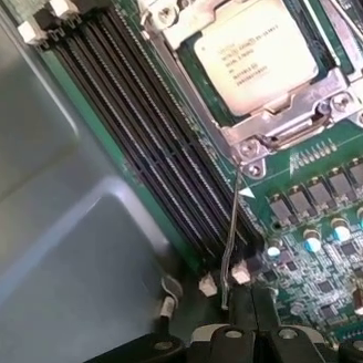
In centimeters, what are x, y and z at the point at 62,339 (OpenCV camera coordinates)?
(-4.2, 5.6, 16.1)

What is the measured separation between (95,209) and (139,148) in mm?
37

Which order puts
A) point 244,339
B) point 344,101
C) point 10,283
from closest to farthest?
1. point 244,339
2. point 10,283
3. point 344,101

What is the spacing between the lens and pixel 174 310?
0.734 feet

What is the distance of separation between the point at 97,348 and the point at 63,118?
0.352 feet

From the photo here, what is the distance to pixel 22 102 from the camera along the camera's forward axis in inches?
7.74

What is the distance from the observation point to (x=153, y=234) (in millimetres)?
239

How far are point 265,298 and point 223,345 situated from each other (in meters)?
0.039

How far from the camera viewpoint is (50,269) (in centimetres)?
17.0

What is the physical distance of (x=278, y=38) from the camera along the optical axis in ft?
0.567

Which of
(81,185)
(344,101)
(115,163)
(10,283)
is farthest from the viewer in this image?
(115,163)

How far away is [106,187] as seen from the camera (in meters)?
0.223

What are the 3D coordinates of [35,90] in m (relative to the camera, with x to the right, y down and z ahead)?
(-0.068, -0.043, 0.207)

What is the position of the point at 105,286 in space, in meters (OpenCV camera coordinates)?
(-0.032, 0.045, 0.192)

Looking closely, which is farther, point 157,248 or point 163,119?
point 157,248

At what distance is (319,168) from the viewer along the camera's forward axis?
200 millimetres

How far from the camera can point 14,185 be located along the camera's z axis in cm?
17.3

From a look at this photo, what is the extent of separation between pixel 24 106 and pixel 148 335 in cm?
13.0

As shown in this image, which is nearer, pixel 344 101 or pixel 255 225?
pixel 344 101

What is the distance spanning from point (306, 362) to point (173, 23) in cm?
14.4

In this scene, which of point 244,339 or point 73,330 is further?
point 73,330

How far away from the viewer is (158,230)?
0.791ft

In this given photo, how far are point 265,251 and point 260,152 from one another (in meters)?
0.055
